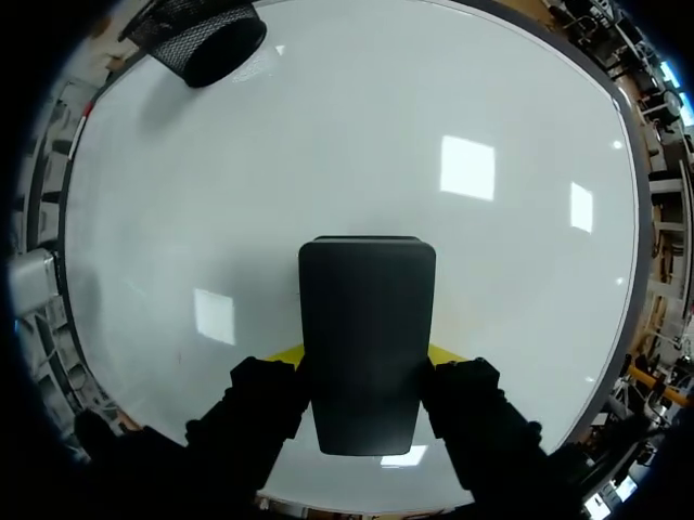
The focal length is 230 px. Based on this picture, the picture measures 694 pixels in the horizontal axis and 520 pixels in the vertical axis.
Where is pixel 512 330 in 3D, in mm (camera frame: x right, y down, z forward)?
(100, 47, 121)

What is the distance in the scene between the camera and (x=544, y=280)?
117 mm

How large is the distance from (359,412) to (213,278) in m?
0.115

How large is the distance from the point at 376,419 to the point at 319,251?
78 millimetres

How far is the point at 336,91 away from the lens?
0.108 m

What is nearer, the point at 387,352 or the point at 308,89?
the point at 387,352

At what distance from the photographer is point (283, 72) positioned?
0.106 meters

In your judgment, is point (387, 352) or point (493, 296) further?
point (493, 296)

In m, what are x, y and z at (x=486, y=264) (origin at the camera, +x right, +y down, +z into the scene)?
(0.072, 0.003, 0.117)

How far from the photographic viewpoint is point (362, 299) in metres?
0.080

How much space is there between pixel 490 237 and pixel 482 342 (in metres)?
0.066

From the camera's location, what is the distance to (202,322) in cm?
12.8

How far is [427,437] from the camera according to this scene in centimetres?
13.4

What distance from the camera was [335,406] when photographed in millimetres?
85

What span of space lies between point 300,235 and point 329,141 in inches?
2.13

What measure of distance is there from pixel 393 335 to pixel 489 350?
8.9 cm

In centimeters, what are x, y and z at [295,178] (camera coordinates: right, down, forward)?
(-3.5, -4.5, 11.5)

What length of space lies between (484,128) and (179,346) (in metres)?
0.269

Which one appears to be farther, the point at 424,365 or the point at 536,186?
the point at 536,186

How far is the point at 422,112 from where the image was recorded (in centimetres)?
10.8

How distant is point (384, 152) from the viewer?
0.112 meters
